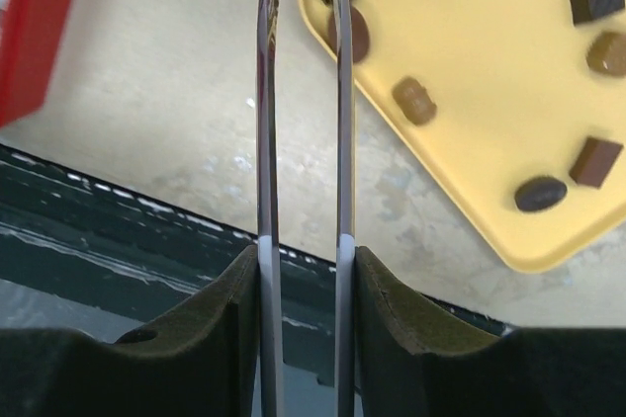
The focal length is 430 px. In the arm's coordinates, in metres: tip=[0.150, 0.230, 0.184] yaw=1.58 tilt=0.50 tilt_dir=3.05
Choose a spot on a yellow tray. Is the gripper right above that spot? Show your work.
Yellow tray: at (472, 30)
Where the gripper would land: (297, 138)
Error right in the picture ≈ 0.117 m
Error up in the picture ≈ 0.072 m
Picture right, in the arm's axes = (cos(yaw), sin(yaw)) = (cos(1.58), sin(1.58)) = (-0.009, 1.000)
Picture up, in the arm's axes = (-sin(yaw), cos(yaw)) = (-1.000, -0.009)
Move = error right × picture right + error up × picture up = 0.117 × (-0.009, 1.000) + 0.072 × (-1.000, -0.009) = (-0.073, 0.116) m
Goal = tip + move = (0.150, 0.230) + (-0.073, 0.116) = (0.077, 0.346) m
Distance to move = √((-0.073)² + 0.116²) = 0.137 m
Lined up (within 0.02 m)? 0.137 ≥ 0.02, so no
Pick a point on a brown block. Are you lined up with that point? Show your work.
Brown block: at (599, 153)
Where the gripper would land: (297, 138)
Error right in the picture ≈ 0.219 m
Error up in the picture ≈ -0.011 m
Picture right, in the arm's axes = (cos(yaw), sin(yaw)) = (cos(1.58), sin(1.58)) = (-0.009, 1.000)
Picture up, in the arm's axes = (-sin(yaw), cos(yaw)) = (-1.000, -0.009)
Move = error right × picture right + error up × picture up = 0.219 × (-0.009, 1.000) + (-0.011) × (-1.000, -0.009) = (0.009, 0.219) m
Goal = tip + move = (0.150, 0.230) + (0.009, 0.219) = (0.159, 0.449) m
Distance to move = √(0.009² + 0.219²) = 0.219 m
Lined up (within 0.02 m)? 0.219 ≥ 0.02, so no
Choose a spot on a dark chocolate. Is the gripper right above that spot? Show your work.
Dark chocolate: at (541, 191)
Where the gripper would land: (297, 138)
Error right in the picture ≈ 0.180 m
Error up in the picture ≈ -0.039 m
Picture right, in the arm's axes = (cos(yaw), sin(yaw)) = (cos(1.58), sin(1.58)) = (-0.009, 1.000)
Picture up, in the arm's axes = (-sin(yaw), cos(yaw)) = (-1.000, -0.009)
Move = error right × picture right + error up × picture up = 0.180 × (-0.009, 1.000) + (-0.039) × (-1.000, -0.009) = (0.037, 0.180) m
Goal = tip + move = (0.150, 0.230) + (0.037, 0.180) = (0.187, 0.410) m
Distance to move = √(0.037² + 0.180²) = 0.184 m
Lined up (within 0.02 m)? 0.184 ≥ 0.02, so no
